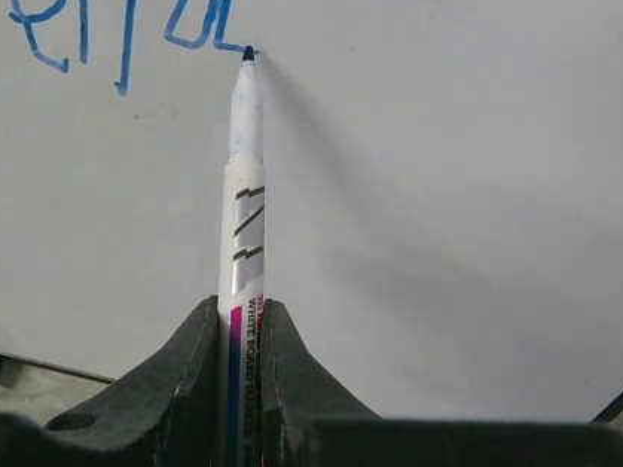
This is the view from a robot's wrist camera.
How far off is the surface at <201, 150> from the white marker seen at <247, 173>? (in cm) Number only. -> 6.4
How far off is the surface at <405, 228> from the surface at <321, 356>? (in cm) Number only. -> 8.8
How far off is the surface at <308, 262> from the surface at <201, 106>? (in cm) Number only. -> 7.5
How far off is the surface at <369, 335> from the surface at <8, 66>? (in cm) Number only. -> 17.2
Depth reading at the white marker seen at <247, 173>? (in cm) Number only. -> 13.5
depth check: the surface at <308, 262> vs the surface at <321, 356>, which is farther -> surface at <321, 356>
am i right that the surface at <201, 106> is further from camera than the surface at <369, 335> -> No
